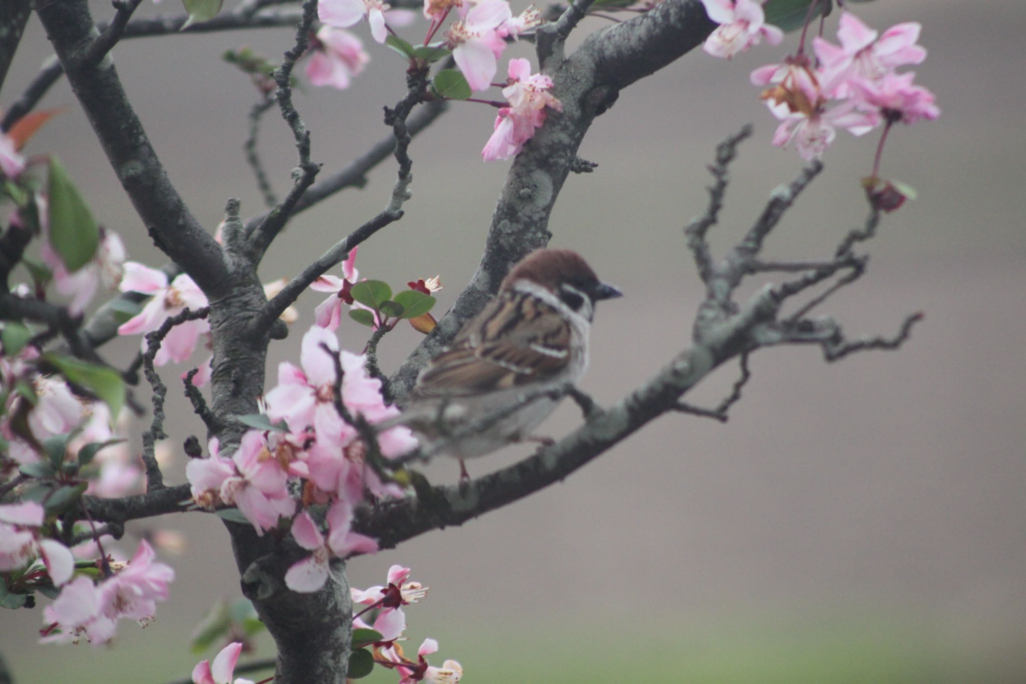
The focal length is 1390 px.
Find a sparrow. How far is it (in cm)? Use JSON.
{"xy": [509, 358], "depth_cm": 57.4}
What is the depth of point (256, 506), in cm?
45.9
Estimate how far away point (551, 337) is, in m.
0.598
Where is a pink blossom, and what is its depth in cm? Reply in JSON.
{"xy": [309, 389], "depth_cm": 46.6}
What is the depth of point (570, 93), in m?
0.596
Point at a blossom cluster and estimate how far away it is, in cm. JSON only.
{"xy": [307, 456], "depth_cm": 46.0}
